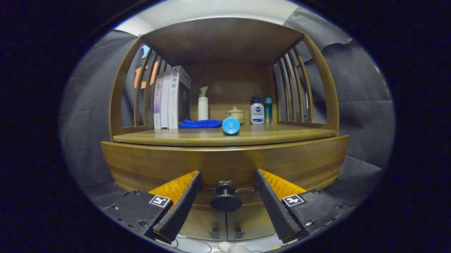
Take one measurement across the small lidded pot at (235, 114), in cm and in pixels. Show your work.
Real span ≈ 7.3 cm
Edges: (229, 110), (245, 119)
Span in the image = √((245 − 229)² + (119 − 110)²) = 18 px
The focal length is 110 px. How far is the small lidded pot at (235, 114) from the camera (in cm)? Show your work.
Depth = focal length × real span ÷ span in the image = 110 × 7.3 ÷ 18 = 44.6 cm
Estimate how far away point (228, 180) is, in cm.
15.0
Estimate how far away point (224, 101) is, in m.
0.501
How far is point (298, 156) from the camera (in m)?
0.151
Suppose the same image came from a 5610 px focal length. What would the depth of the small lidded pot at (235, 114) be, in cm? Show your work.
Depth = focal length × real span ÷ span in the image = 5610 × 7.3 ÷ 18 = 2275.2 cm
